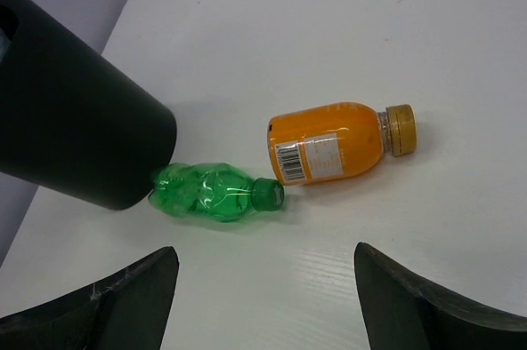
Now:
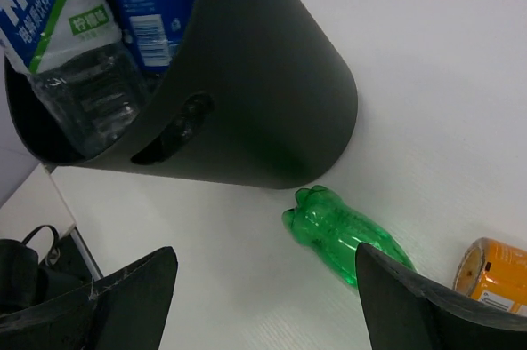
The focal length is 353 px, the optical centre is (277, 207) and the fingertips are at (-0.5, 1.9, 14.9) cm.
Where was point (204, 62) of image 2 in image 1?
out of view
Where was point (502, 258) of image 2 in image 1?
[280, 118]
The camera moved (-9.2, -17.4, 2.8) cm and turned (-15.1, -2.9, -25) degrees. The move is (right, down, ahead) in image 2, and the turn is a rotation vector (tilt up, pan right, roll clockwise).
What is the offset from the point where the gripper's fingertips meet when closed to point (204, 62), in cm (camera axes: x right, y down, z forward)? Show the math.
Same point in image 1: out of view, so can't triangulate
Depth by eye ~ 17.7 cm
Right of the camera = (x - centre x) * depth / focal length = (204 - 277) * 17.7 / 353 = -3.7 cm
Down from the camera = (y - centre y) * depth / focal length = (62 - 207) * 17.7 / 353 = -7.3 cm
Offset = (right, down, depth) - fingertips = (-3.7, -7.3, 17.7) - (-0.5, 1.9, 14.9) = (-3.2, -9.2, 2.8) cm
Between the fingers? no
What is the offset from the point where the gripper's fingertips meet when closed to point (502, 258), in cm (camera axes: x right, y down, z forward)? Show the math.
Same point in image 1: (280, 118)
Lens distortion: small
With the camera's turn undone = (280, 118) rotated by (15.1, 2.9, 25) degrees = (362, 27)
Shift in y = 27 - 258 = -231 px
Pixels from centre = 27 - 207 = -180 px
Depth = (focal length * move down - pixels from centre * move ahead) / shift = (353 * (-17.4) - (-180) * 2.8) / (-231) = (-6142.2 - (-504)) / (-231) = -5638.2 / (-231) = 24.4 cm
Right of the camera = (x - centre x) * depth / focal length = (502 - 277) * 24.4 / 353 = 15.6 cm
Down from the camera = (y - centre y) * depth / focal length = (258 - 207) * 24.4 / 353 = 3.5 cm
Offset = (right, down, depth) - fingertips = (15.6, 3.5, 24.4) - (-0.5, 1.9, 14.9) = (16.1, 1.6, 9.5) cm
Between the fingers? no
